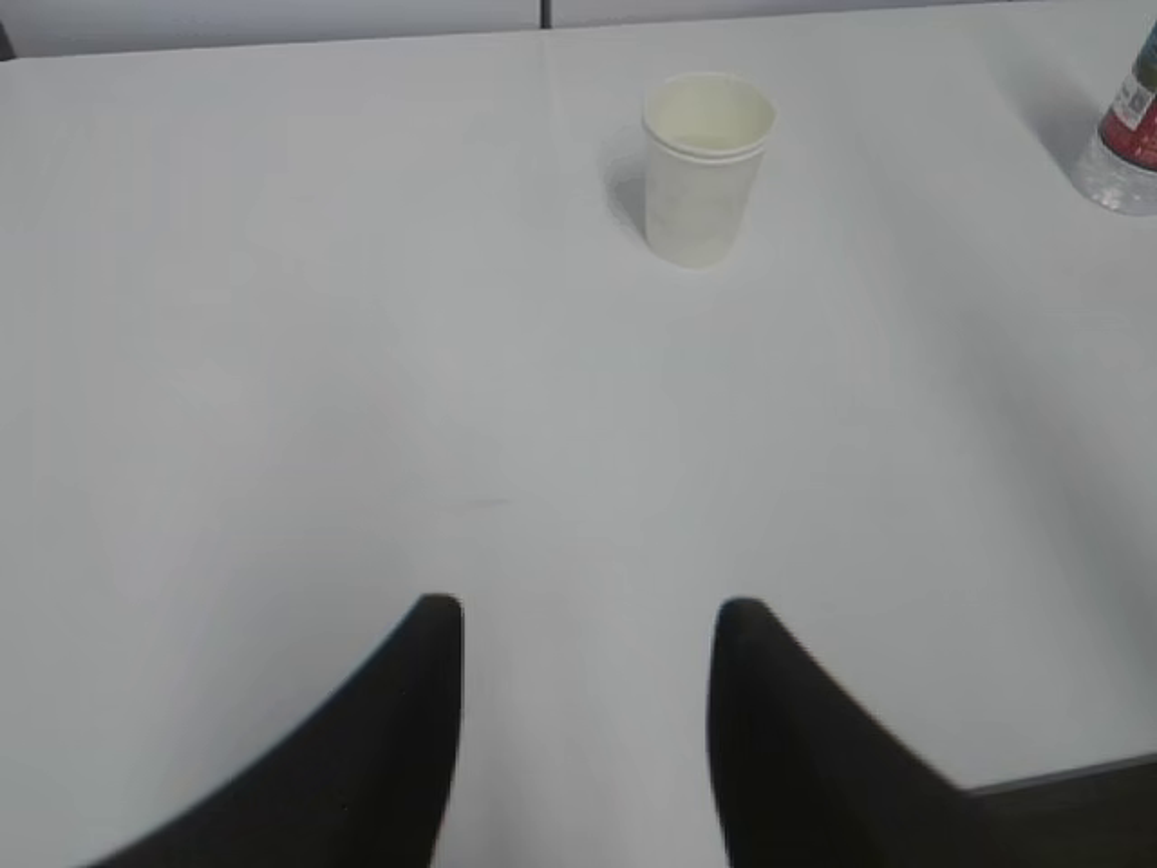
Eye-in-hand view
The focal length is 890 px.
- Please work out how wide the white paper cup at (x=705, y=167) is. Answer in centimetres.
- Just about 5.7 cm.
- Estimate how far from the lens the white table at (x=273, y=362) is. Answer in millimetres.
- 456 mm, roughly.
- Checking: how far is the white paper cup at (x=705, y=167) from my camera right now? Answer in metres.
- About 0.446 m from the camera.
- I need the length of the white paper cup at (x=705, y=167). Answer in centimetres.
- Maybe 10.3 cm.
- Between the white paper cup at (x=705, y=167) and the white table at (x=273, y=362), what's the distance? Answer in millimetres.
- Around 240 mm, point to point.
